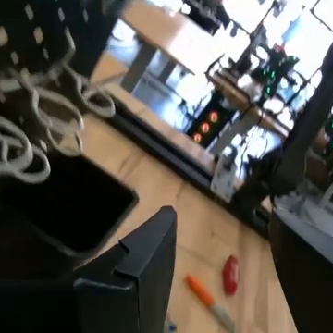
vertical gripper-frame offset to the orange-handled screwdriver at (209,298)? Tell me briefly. About 10.1 in down.
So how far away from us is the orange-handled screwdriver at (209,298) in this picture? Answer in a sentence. The depth is 16.4 in.
